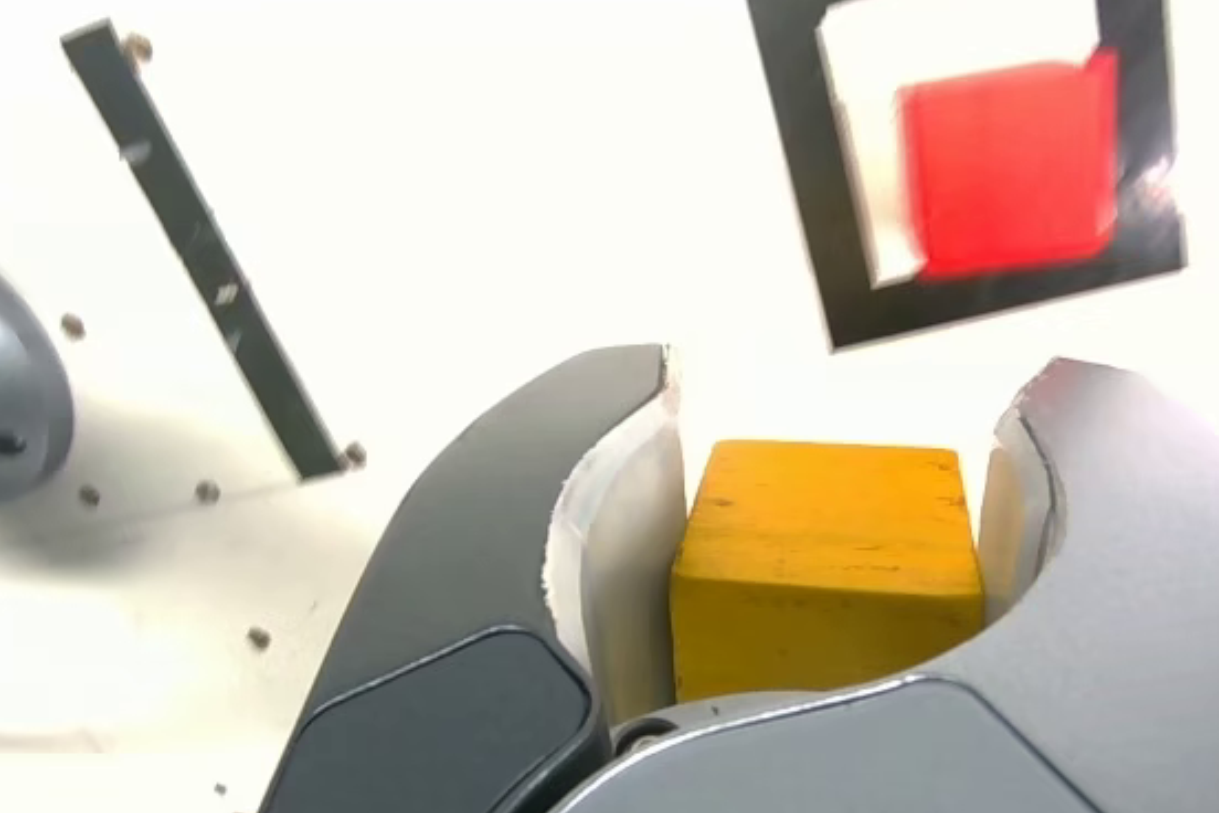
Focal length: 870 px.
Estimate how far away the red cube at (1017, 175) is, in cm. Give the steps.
Actual span: about 4.3 cm
Edge pixels: (1005, 72), (1029, 267)
Span in pixels = sqrt((1029 - 1005)^2 + (267 - 72)^2) = 196 px
Depth = focal length * actual span / span in pixels = 870 * 4.3 / 196 = 19.1 cm
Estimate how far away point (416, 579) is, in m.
0.080
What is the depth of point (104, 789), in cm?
40.6
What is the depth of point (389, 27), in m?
0.232
